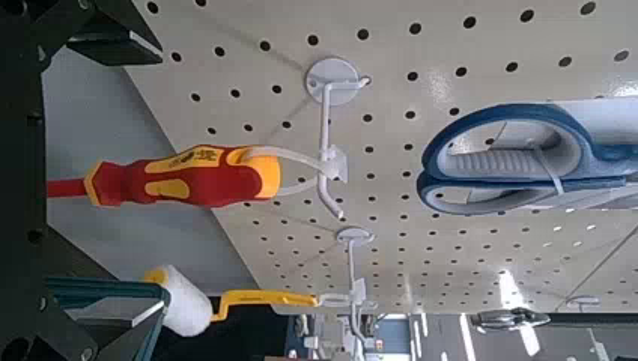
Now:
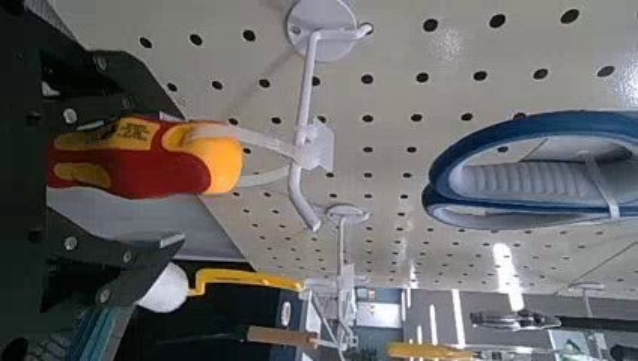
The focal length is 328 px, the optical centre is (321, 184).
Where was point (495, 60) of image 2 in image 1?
[464, 99]
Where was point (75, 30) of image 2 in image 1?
[143, 91]
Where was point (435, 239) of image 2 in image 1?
[435, 258]
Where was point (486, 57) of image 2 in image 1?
[457, 97]
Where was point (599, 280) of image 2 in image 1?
[592, 293]
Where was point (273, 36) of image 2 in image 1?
[295, 89]
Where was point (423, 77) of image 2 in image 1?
[411, 114]
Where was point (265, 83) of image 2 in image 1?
[287, 124]
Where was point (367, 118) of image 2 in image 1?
[369, 149]
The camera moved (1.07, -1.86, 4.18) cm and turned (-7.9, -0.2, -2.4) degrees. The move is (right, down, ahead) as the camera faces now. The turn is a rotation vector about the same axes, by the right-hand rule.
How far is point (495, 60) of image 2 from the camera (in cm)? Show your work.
Match in image 1: (464, 99)
Lens distortion: small
Without the rotation = (464, 99) rotated by (7.9, 0.2, 2.4) degrees = (477, 55)
Disparity in x = 477 - 495 = -18 px
Pixels from centre = 477 - 321 = 156 px
Depth = (focal length * move right - pixels from centre * move ahead) / disparity = (328 * 1.07 - 156 * 4.18) / (-18) = (350.96 - 652.08) / (-18) = -301.12 / (-18) = 16.7 cm
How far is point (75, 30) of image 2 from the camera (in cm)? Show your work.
Match in image 1: (143, 91)
Lens distortion: small
Without the rotation = (143, 91) rotated by (7.9, 0.2, 2.4) degrees = (140, 32)
Disparity in x = 140 - 75 = 65 px
Pixels from centre = 140 - 321 = -181 px
Depth = (focal length * move right - pixels from centre * move ahead) / disparity = (328 * 1.07 - (-181) * 4.18) / 65 = (350.96 - (-756.58)) / 65 = 1107.54 / 65 = 17.0 cm
